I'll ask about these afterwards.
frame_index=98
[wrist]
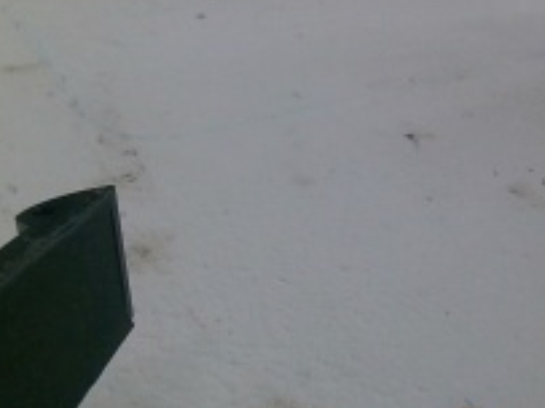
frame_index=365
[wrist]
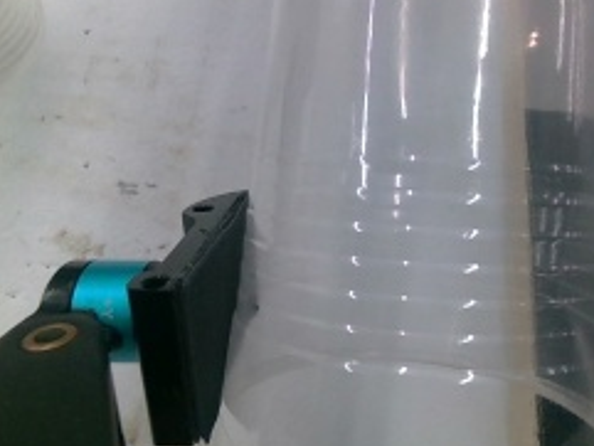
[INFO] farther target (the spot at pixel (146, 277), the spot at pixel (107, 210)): The spot at pixel (107, 210)
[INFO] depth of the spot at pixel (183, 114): 248 mm
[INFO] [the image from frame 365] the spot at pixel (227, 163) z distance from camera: 238 mm
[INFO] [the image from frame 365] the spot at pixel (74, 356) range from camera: 68 mm
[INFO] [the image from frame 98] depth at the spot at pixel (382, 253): 183 mm
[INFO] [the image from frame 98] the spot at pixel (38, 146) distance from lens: 219 mm
